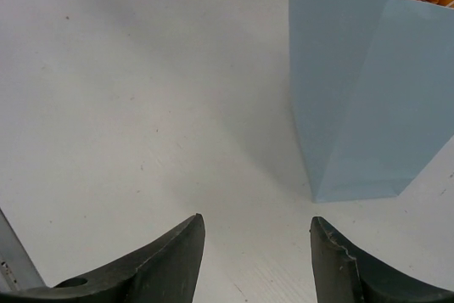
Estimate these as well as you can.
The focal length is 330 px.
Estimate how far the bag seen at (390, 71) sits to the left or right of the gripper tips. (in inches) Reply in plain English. Centering the tool tip on the bag seen at (390, 71) calls for a sideways translation of 3.4 inches to the right.
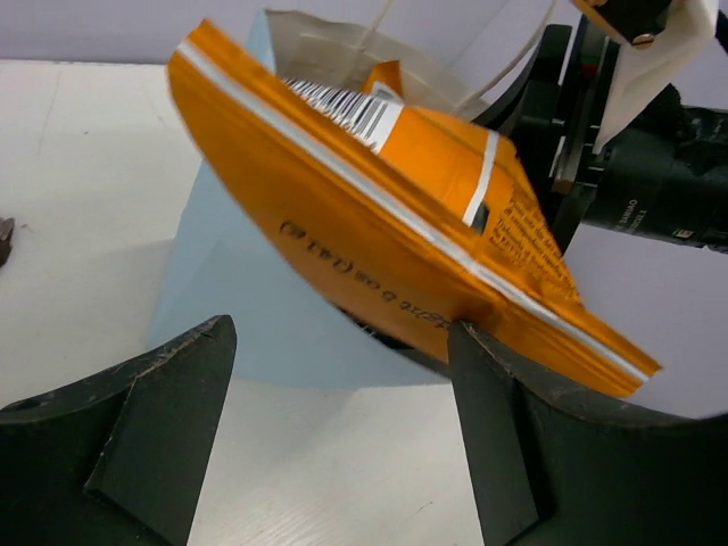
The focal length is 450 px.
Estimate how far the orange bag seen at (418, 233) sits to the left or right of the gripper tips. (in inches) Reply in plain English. Centering the tool tip on the orange bag seen at (418, 233) calls for a sideways translation of 0.9 inches to the right.
